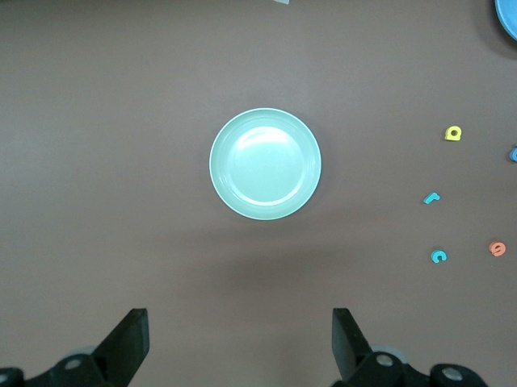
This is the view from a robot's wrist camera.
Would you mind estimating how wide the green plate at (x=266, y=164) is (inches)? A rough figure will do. Something like 8in.
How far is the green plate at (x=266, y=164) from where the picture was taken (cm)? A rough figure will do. The green plate at (x=266, y=164) sits about 57cm away.
